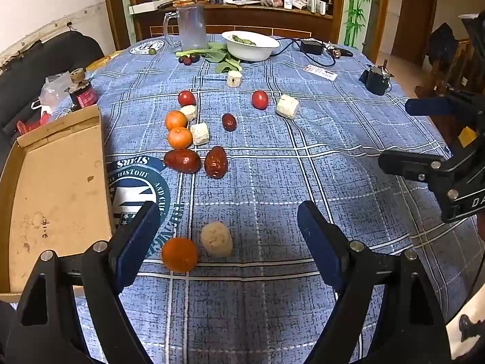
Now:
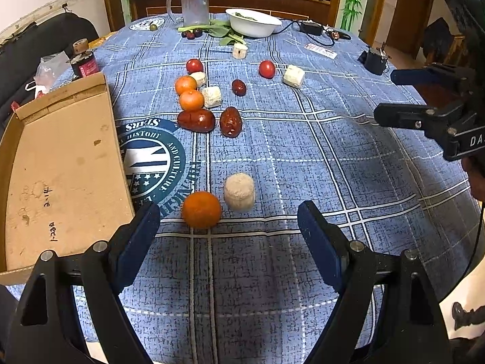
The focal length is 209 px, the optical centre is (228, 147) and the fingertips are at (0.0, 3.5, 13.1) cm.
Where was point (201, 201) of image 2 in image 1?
[178, 247]
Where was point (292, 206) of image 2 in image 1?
[270, 252]
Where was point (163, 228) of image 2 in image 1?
[146, 267]
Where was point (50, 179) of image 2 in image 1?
[48, 212]
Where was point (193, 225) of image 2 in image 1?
[171, 268]
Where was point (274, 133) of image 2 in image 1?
[260, 173]
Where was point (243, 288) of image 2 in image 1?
[214, 328]
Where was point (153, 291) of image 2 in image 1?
[135, 322]
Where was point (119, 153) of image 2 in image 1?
[108, 192]
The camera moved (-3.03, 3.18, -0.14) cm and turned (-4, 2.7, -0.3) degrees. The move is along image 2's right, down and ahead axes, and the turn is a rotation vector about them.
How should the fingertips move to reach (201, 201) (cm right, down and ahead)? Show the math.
Same point in image 1: (178, 247)
Lens distortion: too large to triangulate
Depth by eye ≈ 17.0 cm
Right of the camera = (x − centre x) × depth / focal length = (201 − 228) × 17.0 / 209 = -2.2 cm
Down from the camera = (y − centre y) × depth / focal length = (201 − 147) × 17.0 / 209 = 4.4 cm
From the fingertips = (right, down, depth) − fingertips = (-2.2, 4.4, 17.0) − (0.0, 3.5, 13.1) = (-2.2, 0.9, 3.9) cm
Is that point where the fingertips would close? no
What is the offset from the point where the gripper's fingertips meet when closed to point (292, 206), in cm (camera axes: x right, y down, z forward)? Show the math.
Same point in image 1: (270, 252)
Lens distortion: large, but it has little effect on this depth
With the camera's turn undone = (270, 252) rotated by (4, -2.7, 0.3) degrees = (258, 234)
Parallax in x = 258 − 292 = -34 px
Pixels from centre = 258 − 228 = 30 px
Depth = (focal length × move right − pixels from centre × move ahead) / parallax = (209 × (-3.03) − 30 × (-0.14)) / (-34) = (-633.27 − (-4.2)) / (-34) = -629.07 / (-34) = 18.5 cm
Right of the camera ≈ 6.0 cm
Down from the camera ≈ 5.5 cm
From the fingertips = (right, down, depth) − fingertips = (6.0, 5.5, 18.5) − (0.0, 3.5, 13.1) = (6.0, 2.0, 5.4) cm
Is that point where the fingertips would close? no
